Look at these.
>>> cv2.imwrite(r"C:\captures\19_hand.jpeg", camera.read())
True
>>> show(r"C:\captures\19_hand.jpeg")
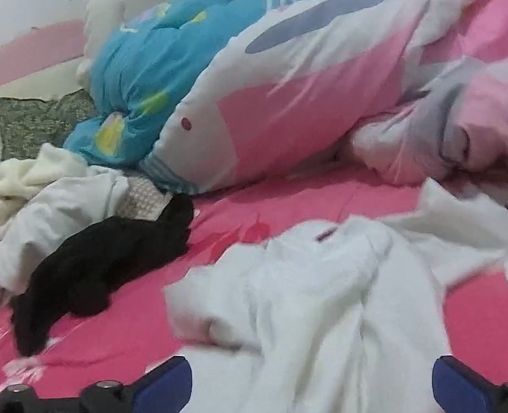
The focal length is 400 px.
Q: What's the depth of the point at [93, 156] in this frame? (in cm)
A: 74.6 cm
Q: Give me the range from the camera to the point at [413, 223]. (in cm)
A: 38.1 cm
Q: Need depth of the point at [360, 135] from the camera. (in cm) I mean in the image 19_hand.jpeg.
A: 55.1 cm
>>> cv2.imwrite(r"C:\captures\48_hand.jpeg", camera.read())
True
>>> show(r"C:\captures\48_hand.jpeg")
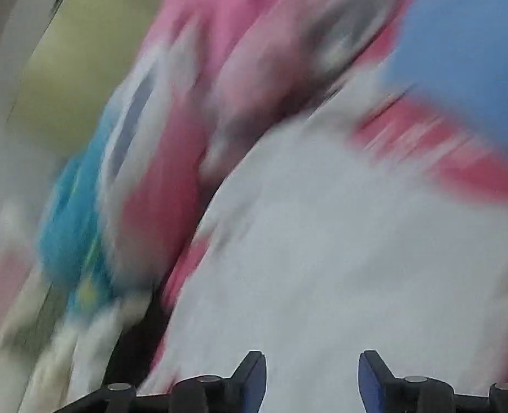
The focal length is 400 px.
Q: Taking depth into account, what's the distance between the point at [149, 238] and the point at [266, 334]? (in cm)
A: 55.8 cm
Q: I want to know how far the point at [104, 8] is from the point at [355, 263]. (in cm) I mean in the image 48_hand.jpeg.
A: 226.5 cm
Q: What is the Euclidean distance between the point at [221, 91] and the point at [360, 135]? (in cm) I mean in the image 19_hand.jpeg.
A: 20.2 cm
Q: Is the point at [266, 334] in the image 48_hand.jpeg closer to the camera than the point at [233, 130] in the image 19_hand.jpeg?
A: yes
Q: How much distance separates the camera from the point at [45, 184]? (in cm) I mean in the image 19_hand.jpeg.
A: 62.9 cm
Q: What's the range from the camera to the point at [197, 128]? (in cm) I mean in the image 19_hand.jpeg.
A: 60.8 cm
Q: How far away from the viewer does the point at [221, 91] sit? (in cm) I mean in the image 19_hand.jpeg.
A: 56.0 cm
